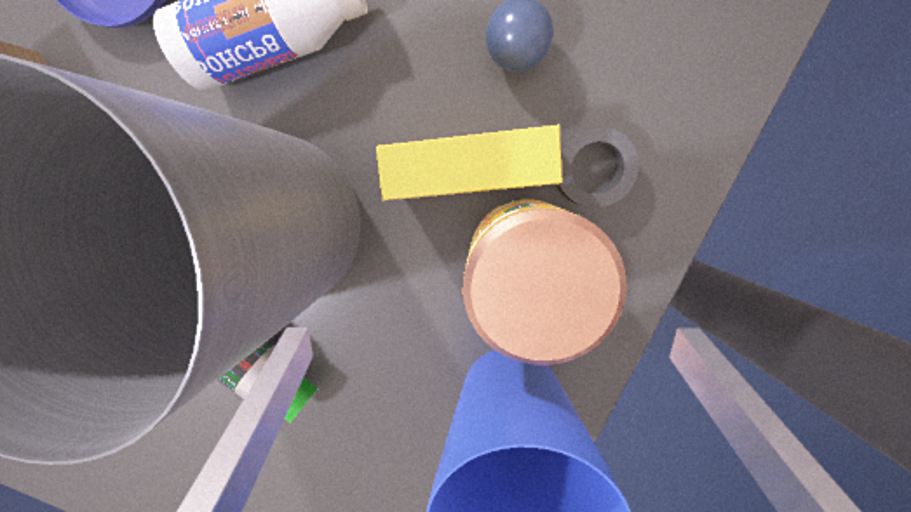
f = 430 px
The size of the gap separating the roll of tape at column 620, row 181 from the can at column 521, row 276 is 0.4 in.
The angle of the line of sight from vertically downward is 11°.
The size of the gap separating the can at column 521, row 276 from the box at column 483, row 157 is 0.4 in.
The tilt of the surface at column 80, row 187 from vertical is 2°.
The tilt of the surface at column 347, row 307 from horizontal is 0°.
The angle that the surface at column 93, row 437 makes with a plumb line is 0°.
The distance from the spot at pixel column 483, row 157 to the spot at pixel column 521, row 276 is 2.9 in.
